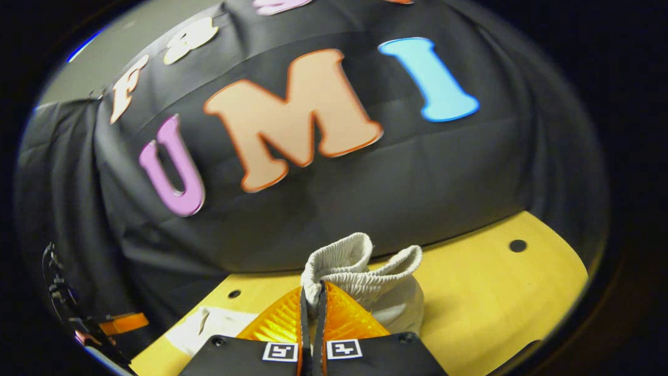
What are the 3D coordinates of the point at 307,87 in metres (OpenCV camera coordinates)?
(-0.054, -0.271, 0.419)

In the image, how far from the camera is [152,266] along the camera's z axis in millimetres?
487

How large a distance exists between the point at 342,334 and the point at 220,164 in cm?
54.1

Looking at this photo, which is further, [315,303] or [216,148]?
[216,148]

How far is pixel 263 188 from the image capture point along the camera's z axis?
0.497 meters

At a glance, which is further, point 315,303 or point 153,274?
point 153,274

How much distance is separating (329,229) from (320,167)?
0.607 feet

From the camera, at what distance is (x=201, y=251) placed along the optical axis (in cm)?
55.5

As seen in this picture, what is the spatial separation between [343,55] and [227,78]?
0.315m

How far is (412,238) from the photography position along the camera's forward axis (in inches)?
20.13

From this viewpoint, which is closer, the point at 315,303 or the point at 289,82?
the point at 315,303

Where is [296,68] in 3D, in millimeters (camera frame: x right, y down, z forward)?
(-79, -334, 403)

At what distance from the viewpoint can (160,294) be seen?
19.85 inches

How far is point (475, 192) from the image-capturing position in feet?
1.492

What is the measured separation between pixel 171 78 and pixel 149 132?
0.769 feet

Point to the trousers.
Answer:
[366,271]

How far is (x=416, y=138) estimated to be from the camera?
0.438 m

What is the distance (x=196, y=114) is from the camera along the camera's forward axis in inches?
17.42

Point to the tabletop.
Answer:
(491,309)
